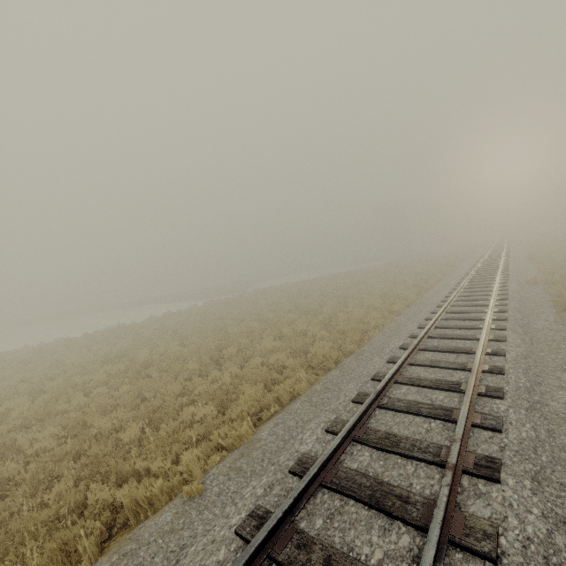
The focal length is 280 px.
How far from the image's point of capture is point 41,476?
5.38 meters

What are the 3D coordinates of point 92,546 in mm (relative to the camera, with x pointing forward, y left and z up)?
(3918, 2639, -3655)

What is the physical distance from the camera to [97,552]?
12.8 ft

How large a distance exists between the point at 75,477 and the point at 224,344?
698 centimetres

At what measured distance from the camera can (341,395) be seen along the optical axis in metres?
6.38

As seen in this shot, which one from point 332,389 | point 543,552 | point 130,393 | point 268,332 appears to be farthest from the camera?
point 268,332

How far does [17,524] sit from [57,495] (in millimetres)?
969

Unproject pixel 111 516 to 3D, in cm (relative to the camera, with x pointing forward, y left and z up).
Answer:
(488, 295, -402)

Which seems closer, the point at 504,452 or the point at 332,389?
the point at 504,452

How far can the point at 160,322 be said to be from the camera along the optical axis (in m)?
23.2

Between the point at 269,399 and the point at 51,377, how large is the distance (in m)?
11.5

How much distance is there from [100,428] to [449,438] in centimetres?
825

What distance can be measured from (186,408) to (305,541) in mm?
5198

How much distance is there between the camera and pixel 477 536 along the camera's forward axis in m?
2.89

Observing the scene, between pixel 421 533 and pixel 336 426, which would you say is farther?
pixel 336 426

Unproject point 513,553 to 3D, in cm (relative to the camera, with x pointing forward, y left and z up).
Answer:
(274, -223, -262)

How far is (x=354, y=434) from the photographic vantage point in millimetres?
4758

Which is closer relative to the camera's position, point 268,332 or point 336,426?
point 336,426

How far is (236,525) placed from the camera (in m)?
3.53

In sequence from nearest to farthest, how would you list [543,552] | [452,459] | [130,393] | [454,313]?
[543,552] → [452,459] → [130,393] → [454,313]

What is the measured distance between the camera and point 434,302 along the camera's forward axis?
13.8 m

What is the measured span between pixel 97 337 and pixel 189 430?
17.8 metres

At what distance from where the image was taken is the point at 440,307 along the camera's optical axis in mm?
12414
